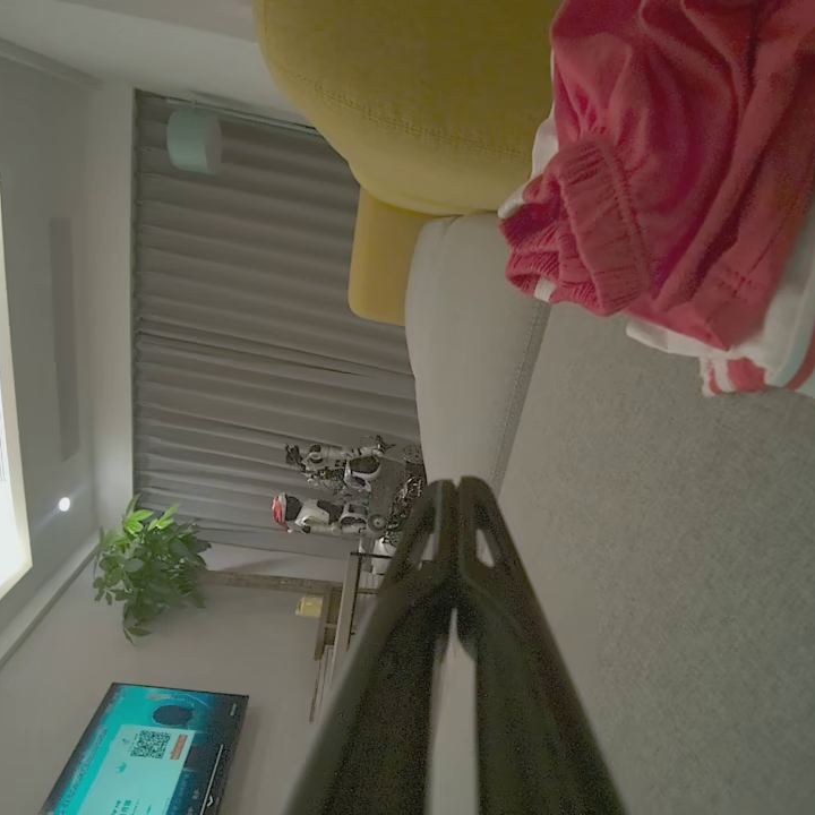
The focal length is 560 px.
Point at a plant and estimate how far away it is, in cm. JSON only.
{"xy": [151, 569], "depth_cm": 341.0}
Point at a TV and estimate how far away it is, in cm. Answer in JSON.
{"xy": [151, 760], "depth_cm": 258.6}
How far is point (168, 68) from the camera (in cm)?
235.7
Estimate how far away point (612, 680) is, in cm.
24.8
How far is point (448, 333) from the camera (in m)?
1.05
